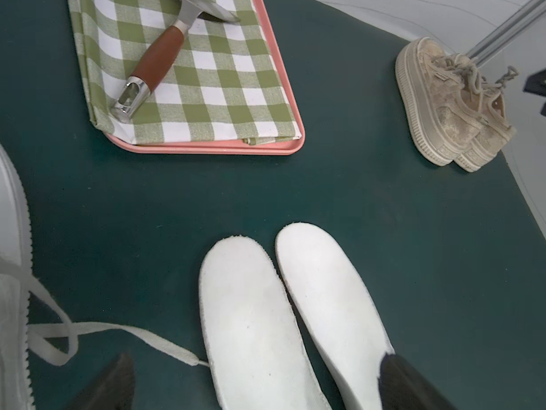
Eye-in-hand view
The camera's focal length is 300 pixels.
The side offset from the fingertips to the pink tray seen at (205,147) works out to 0.05 metres left.
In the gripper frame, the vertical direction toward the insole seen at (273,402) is down.
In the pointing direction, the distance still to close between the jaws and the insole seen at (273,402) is 0.07 metres.
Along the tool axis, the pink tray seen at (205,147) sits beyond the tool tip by 0.22 metres.
